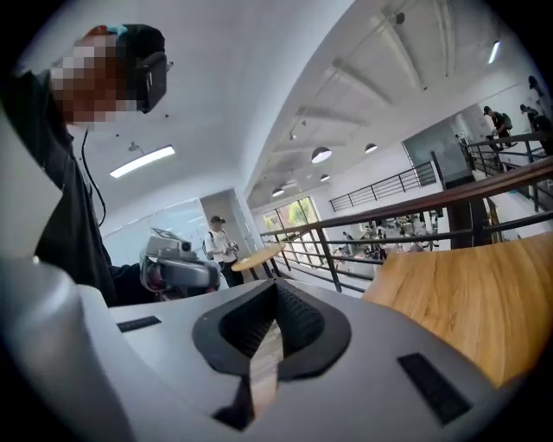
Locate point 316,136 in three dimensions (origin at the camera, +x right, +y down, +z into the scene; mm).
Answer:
(1121, -2371, 3361)

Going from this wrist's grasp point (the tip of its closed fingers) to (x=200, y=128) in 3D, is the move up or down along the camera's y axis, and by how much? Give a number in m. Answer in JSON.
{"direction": "up", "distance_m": 1.542}

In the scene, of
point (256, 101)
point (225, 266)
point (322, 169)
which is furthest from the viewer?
point (322, 169)

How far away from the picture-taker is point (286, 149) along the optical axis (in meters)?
3.31

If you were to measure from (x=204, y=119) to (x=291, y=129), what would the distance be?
1.68 metres

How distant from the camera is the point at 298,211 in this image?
5978 mm

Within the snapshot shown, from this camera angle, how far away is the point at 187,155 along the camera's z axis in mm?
2044

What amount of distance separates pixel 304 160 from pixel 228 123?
3.16m

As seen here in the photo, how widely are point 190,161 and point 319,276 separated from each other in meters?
2.96

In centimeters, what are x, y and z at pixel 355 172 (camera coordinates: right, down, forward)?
(305.9, -182.1, 456.9)

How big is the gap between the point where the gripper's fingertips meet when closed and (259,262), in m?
1.39

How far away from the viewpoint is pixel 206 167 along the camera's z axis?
2311 millimetres

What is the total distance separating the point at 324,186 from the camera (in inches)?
240.38

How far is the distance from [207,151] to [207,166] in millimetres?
289

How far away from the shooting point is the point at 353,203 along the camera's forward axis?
506.0cm

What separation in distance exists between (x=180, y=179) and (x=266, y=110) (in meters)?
2.07

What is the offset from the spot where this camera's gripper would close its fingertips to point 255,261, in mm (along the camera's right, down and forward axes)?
(-263, 458, 1390)

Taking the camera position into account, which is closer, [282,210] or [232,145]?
[232,145]

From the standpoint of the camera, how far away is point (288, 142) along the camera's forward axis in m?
3.27

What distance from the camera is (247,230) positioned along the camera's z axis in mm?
2662

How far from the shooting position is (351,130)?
3.34 metres

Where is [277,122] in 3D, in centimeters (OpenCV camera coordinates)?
(-0.3, -87.5, 103.2)

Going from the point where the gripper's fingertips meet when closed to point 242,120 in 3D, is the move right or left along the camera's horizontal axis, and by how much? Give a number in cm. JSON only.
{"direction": "left", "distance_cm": 49.8}

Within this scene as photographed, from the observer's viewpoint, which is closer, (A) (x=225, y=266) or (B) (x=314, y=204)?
(A) (x=225, y=266)

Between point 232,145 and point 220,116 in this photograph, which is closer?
point 220,116

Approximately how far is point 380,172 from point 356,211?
186.9cm

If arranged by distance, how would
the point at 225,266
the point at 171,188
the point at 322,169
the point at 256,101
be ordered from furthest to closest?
the point at 322,169, the point at 171,188, the point at 225,266, the point at 256,101
